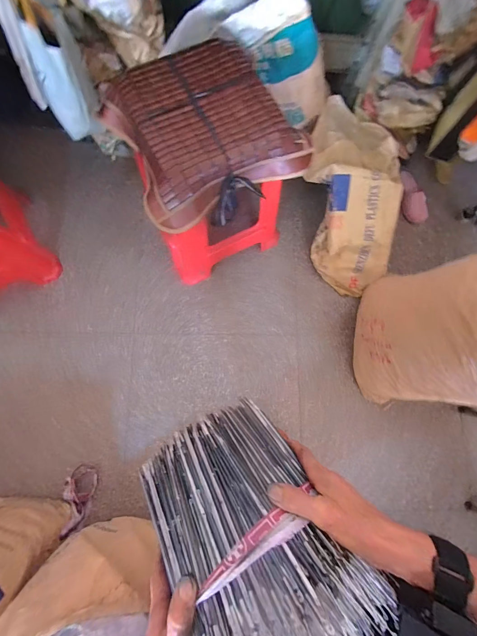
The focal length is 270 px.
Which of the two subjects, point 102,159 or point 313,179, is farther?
point 102,159

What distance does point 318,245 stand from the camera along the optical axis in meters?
1.053

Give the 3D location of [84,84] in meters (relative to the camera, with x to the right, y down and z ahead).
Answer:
(-0.451, -0.686, 0.802)

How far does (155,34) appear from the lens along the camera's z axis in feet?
2.762

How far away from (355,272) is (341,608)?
0.947 meters

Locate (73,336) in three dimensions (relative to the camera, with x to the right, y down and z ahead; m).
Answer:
(-0.609, 0.068, 1.012)

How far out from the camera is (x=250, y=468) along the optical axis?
304 millimetres

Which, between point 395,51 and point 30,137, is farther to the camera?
point 30,137

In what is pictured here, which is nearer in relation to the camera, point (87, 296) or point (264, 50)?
point (264, 50)

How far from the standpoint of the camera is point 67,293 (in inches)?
40.22

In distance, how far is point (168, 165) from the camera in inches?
23.24

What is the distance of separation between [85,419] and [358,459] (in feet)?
3.169

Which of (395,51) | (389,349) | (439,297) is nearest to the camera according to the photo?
(439,297)

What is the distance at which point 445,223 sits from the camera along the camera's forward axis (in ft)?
3.847

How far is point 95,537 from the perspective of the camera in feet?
2.036

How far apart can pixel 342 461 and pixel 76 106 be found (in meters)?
1.412

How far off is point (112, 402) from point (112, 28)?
1.155m

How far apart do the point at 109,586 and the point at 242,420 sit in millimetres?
492

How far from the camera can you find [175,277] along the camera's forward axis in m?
1.048

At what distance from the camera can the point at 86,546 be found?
0.596 meters

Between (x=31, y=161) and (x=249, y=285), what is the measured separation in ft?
3.382

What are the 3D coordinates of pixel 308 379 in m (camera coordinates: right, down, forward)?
(0.260, 0.228, 1.017)

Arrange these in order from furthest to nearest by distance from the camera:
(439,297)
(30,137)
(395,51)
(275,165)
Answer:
(30,137)
(395,51)
(275,165)
(439,297)
